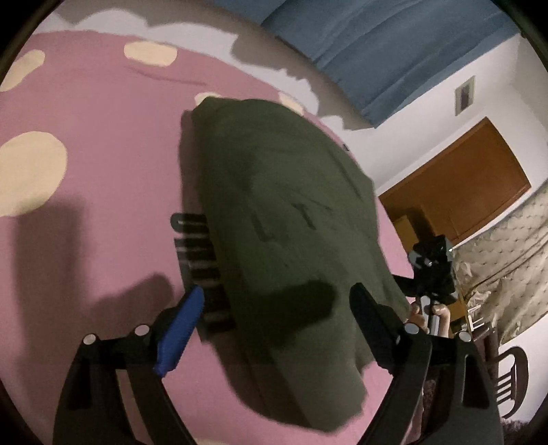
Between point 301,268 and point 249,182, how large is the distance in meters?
0.07

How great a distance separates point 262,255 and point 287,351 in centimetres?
6.1

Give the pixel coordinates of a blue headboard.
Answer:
[394, 45]

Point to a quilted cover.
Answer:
[507,267]

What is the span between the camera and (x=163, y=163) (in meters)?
0.17

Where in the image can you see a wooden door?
(462, 192)

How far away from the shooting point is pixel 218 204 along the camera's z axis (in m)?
0.15

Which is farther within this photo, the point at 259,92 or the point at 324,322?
the point at 259,92

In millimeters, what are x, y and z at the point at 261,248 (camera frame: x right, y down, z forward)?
(-9, 11, 131)

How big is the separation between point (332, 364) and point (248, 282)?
7.3 centimetres

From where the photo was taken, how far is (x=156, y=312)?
112 millimetres

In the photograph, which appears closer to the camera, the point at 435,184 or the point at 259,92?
the point at 259,92

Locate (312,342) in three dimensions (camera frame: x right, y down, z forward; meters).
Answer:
(0.022, 0.065, 0.110)

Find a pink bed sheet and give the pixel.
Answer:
[103, 137]

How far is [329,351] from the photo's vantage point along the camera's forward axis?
10.7cm

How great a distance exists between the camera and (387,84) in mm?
611

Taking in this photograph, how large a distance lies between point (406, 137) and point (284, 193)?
1627 millimetres

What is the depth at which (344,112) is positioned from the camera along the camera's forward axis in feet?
2.93

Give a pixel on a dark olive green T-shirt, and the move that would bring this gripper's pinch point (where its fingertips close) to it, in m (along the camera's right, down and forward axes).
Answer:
(291,240), offset (0.011, -0.029, 0.004)

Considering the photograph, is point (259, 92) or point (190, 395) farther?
point (259, 92)

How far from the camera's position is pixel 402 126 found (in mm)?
1113

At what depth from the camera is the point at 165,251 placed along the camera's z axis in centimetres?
13.8

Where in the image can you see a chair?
[509, 376]
